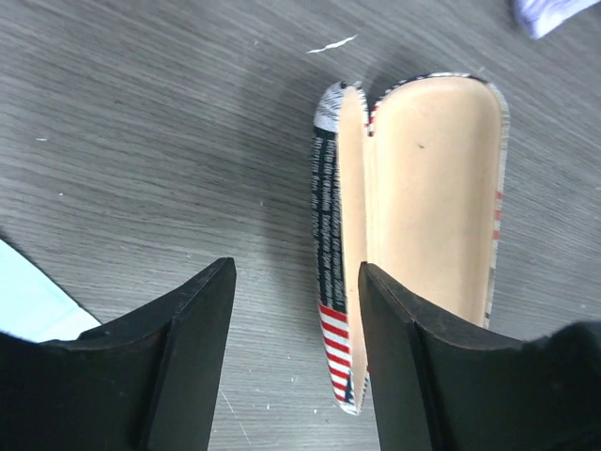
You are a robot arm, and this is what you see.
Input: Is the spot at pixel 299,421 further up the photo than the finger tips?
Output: No
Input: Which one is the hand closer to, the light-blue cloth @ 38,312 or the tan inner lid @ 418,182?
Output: The tan inner lid
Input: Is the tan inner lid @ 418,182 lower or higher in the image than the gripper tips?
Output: Higher
